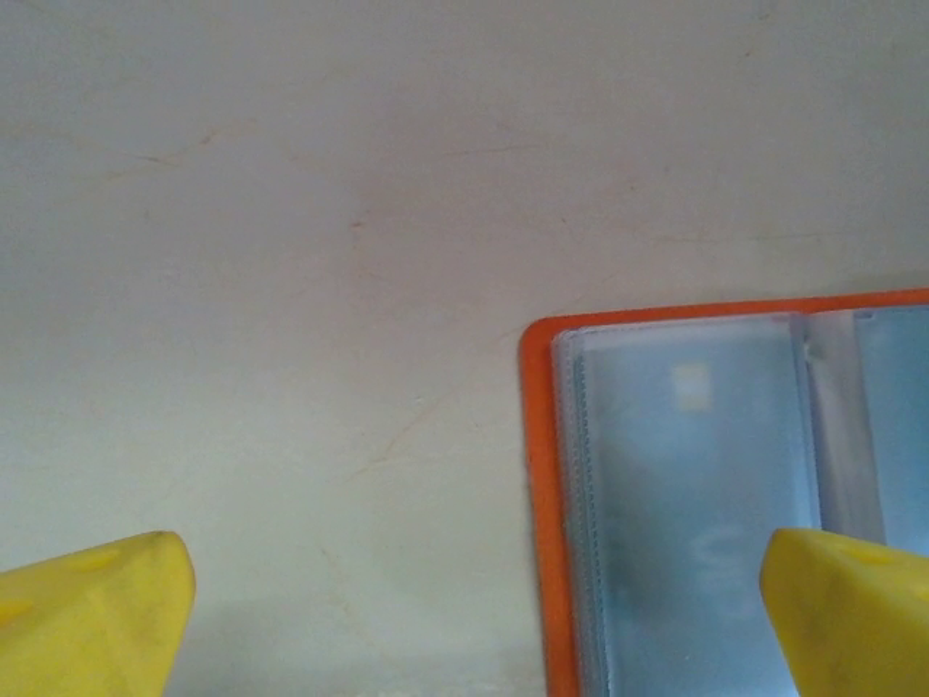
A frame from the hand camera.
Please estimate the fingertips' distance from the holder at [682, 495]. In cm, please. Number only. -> 7.0
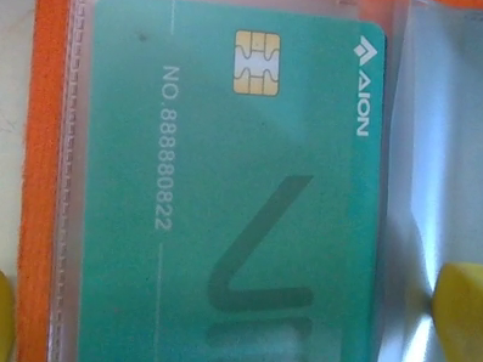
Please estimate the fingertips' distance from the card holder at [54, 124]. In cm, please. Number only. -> 4.5
